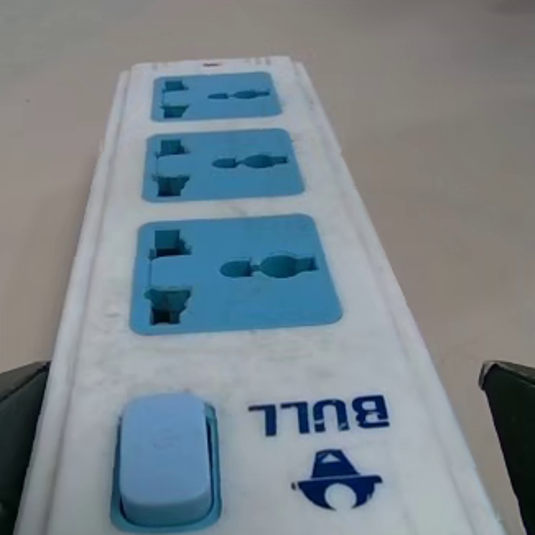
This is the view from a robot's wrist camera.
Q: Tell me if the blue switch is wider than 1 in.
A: no
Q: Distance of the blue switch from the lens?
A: 3 in
